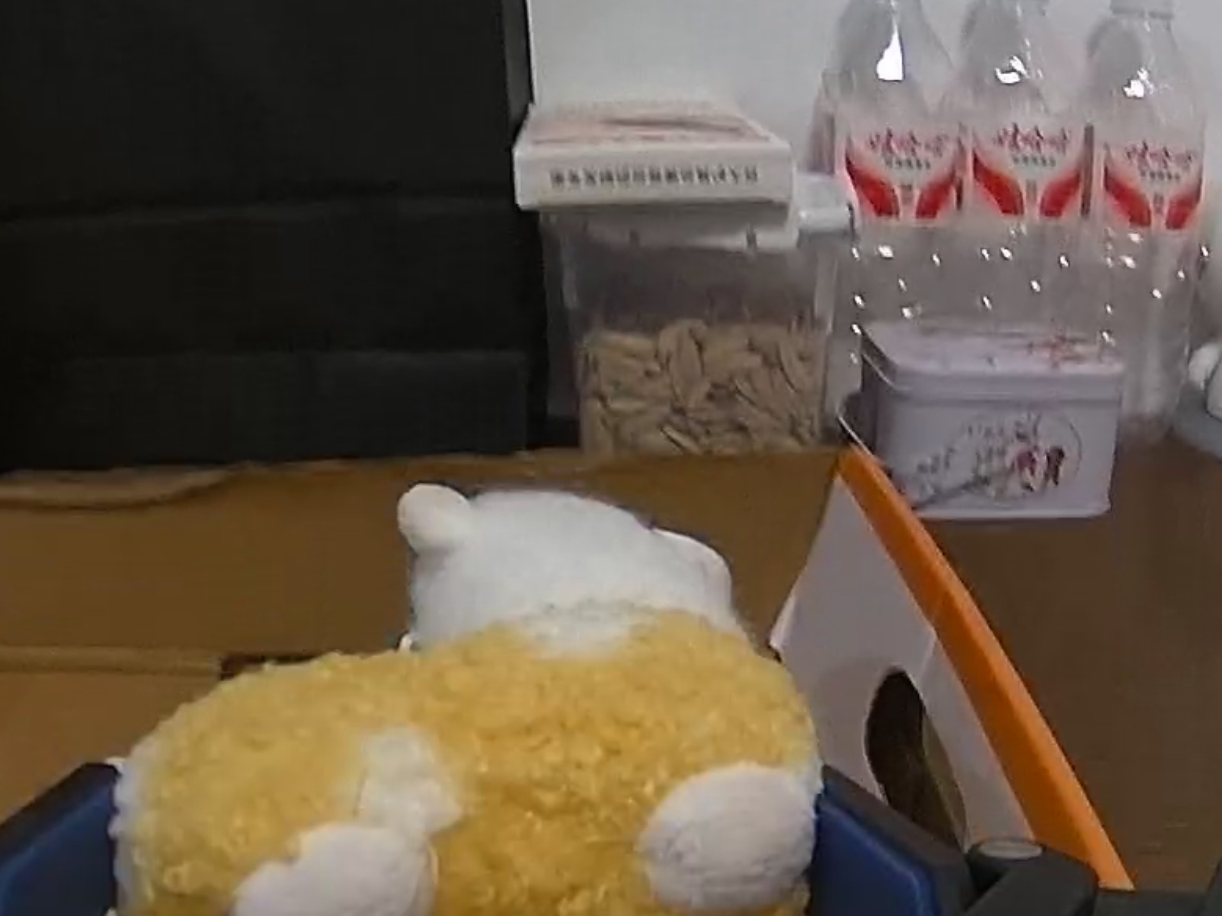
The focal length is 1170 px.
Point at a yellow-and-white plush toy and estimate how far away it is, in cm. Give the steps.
Position in the image: (551, 816)
Edges: (120, 793), (813, 793)
Apparent size = 813 - 120 = 693 px
Actual size: about 7.5 cm
Distance from the camera = focal length * actual size / apparent size = 1170 * 7.5 / 693 = 12.7 cm
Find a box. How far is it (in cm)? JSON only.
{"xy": [978, 419], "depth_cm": 42.2}
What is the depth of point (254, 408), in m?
0.481
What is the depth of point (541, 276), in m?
0.460
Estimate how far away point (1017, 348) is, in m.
0.435
